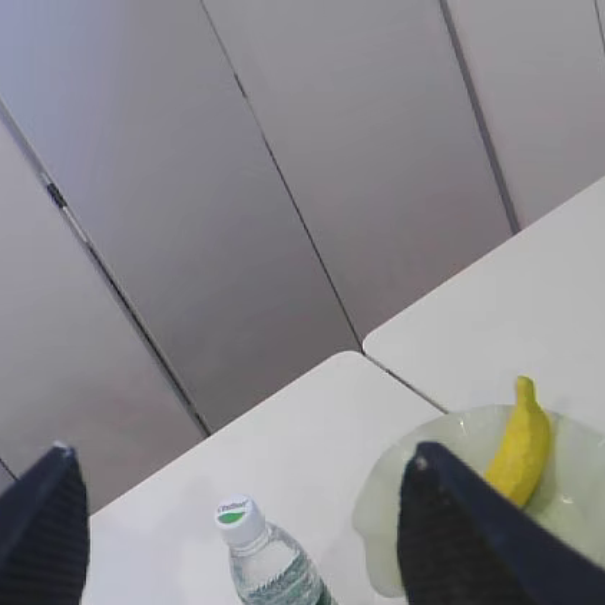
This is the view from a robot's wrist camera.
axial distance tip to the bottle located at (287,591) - 29 centimetres
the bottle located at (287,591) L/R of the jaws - Right
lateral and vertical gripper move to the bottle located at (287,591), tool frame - 4 centimetres to the right; 33 centimetres down
